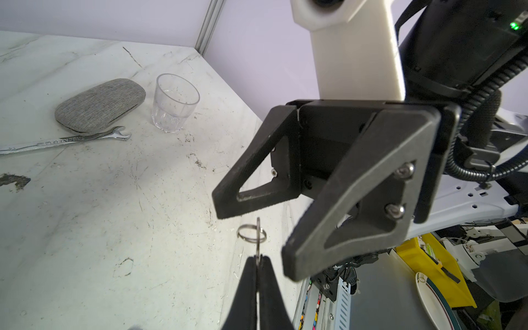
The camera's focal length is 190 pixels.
If someone blew on the oval grey felt pouch from the side facing the middle of the photo, which way would it drift in the image, right or left? left
Say the oval grey felt pouch is blown rightward. Does it drift toward the edge or the middle of the image? the middle
